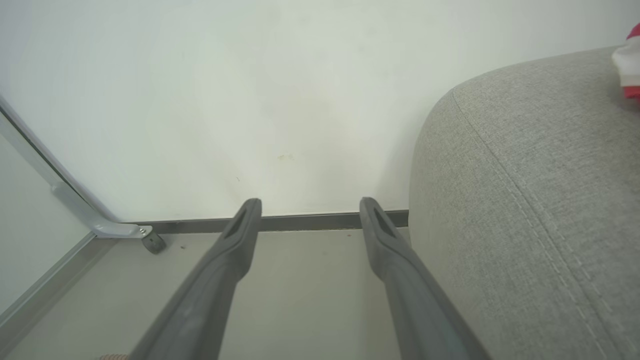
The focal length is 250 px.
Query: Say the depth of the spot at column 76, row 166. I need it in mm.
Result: Roughly 612 mm.
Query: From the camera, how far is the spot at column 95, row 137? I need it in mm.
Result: Roughly 537 mm.
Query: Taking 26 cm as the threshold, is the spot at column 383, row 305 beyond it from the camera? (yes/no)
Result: Yes.
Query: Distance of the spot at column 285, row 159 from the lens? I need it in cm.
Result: Roughly 48.6 cm.
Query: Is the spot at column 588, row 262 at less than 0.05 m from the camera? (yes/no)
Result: No.
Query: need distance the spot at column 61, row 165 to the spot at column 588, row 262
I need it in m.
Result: Roughly 0.965 m.
